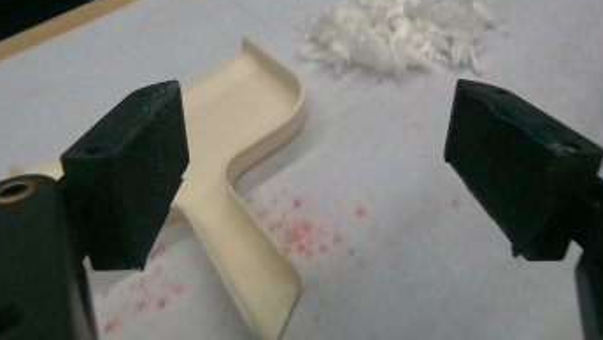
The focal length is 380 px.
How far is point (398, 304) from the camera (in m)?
0.154
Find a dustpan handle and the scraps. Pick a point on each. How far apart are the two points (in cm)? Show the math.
Dustpan handle: at (239, 249), depth ≈ 18.0 cm
Scraps: at (400, 27), depth ≈ 28.2 cm
Offset in the image plane ≈ 16.9 cm
Depth offset = 28.2 − 18.0 = 10.2 cm
Straight-line distance = √(offset in the image plane² + depth offset²) = √(16.9² + 10.2²) = 19.7 cm
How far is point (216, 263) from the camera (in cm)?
17.5
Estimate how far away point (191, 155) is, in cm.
22.8
